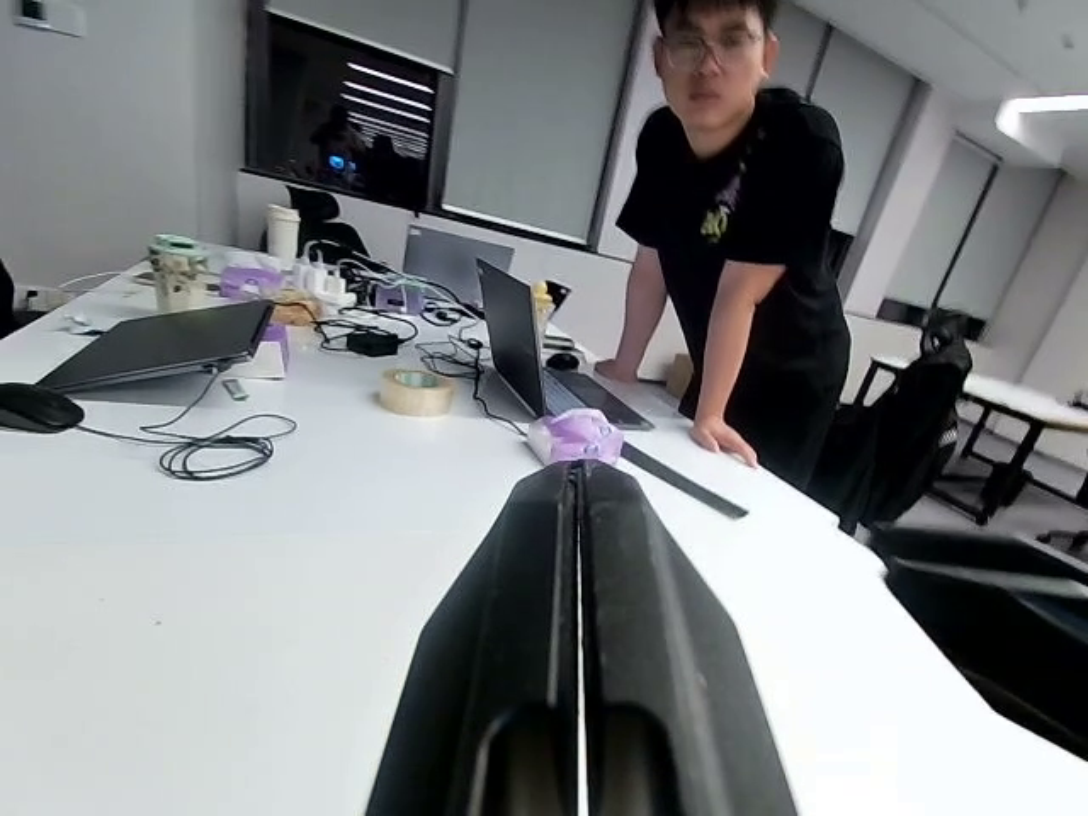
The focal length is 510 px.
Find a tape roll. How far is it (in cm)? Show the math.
Pixel: (410, 391)
Opposite edges: (382, 390), (453, 397)
Span in pixels = √((453 − 382)² + (397 − 390)²) = 71 px
Real span ≈ 10.6 cm
Distance from the camera = focal length × real span / span in pixels = 510 × 10.6 / 71 = 76.1 cm
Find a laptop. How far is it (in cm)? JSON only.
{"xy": [512, 344], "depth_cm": 93.9}
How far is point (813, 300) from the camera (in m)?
1.008
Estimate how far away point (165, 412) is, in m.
0.623
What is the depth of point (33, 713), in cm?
28.3
